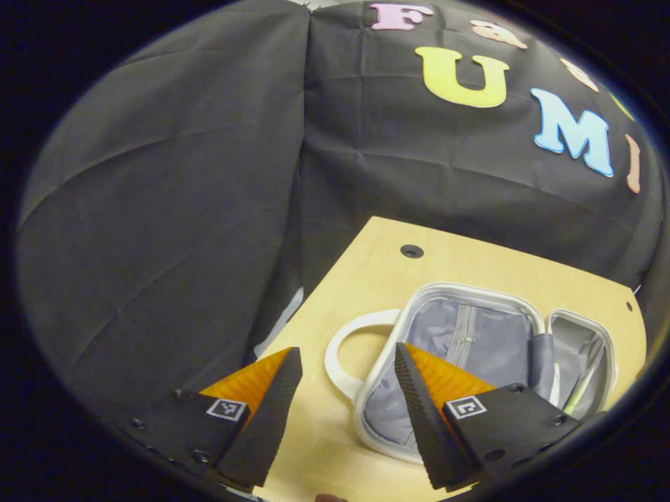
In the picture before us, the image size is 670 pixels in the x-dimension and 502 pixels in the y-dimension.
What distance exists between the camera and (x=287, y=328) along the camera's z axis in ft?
1.219

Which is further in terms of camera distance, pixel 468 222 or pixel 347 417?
pixel 468 222

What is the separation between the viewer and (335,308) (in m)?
0.413

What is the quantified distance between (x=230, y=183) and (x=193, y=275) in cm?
40.3

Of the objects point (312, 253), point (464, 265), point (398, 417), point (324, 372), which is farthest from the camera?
point (312, 253)

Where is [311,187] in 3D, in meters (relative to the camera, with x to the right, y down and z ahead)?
(-0.126, -0.382, 1.131)

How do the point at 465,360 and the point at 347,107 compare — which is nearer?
the point at 465,360

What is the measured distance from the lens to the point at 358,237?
651 mm

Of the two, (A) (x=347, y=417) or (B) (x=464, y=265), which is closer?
(A) (x=347, y=417)

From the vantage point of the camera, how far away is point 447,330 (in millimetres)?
287

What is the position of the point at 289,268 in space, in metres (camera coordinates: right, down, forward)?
(-0.265, 0.113, 1.289)

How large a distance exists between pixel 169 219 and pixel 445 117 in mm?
1030

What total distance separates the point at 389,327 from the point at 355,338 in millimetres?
61

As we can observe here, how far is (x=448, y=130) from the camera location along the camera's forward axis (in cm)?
64.3

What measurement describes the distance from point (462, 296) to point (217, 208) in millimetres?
797

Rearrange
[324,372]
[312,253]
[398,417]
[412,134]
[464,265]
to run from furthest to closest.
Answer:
[312,253]
[412,134]
[464,265]
[324,372]
[398,417]

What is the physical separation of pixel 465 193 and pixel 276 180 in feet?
2.673

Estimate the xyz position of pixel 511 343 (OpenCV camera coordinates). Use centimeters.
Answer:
(27.7, 16.6, 24.1)

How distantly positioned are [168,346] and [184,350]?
0.093 meters

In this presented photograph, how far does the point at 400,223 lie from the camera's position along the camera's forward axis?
2.409ft

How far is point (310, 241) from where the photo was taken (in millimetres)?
1358

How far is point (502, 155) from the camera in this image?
0.580 meters

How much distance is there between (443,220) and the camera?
0.864 metres
